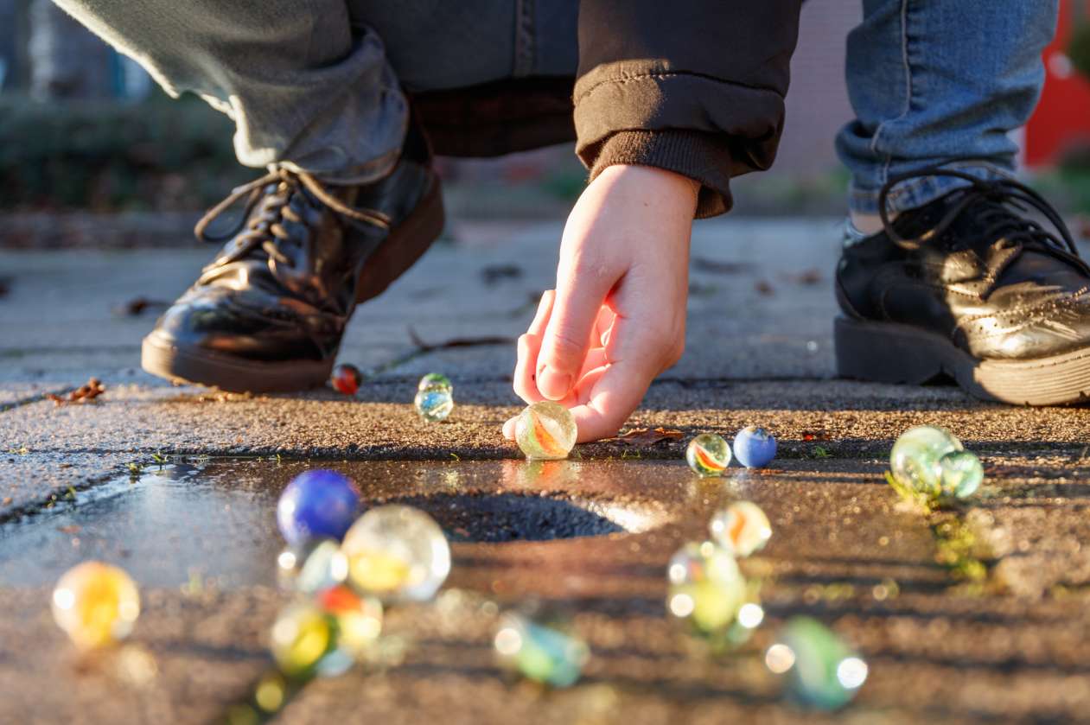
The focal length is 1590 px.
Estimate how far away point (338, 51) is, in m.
0.782
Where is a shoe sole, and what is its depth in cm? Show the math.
Location: (297, 371)
Edge pixels: (174, 382), (443, 220)
Size in the image = √((443 - 174)² + (382 - 220)²) = 314 px
True size ≈ 15.2 cm
Distance = focal length · true size / size in the image = 1590 · 15.2 / 314 = 77.0 cm
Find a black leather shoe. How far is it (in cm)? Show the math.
Location: (292, 277)
Edge pixels: (166, 378), (431, 172)
Size in the image = √((431 - 166)² + (378 - 172)²) = 336 px
True size ≈ 16.6 cm
Distance = focal length · true size / size in the image = 1590 · 16.6 / 336 = 78.6 cm
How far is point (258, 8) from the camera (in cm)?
73.4
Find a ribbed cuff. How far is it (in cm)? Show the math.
Location: (672, 158)
Edge pixels: (588, 147), (729, 175)
Size in the image = √((729 - 588)² + (175 - 147)²) = 144 px
True size ≈ 5.7 cm
Distance = focal length · true size / size in the image = 1590 · 5.7 / 144 = 62.9 cm
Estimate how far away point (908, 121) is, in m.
0.768
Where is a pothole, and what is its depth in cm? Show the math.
Location: (526, 517)
Edge pixels: (383, 501), (655, 521)
Size in the image = √((655 - 383)² + (521 - 501)²) = 273 px
True size ≈ 9.8 cm
Distance = focal length · true size / size in the image = 1590 · 9.8 / 273 = 57.1 cm
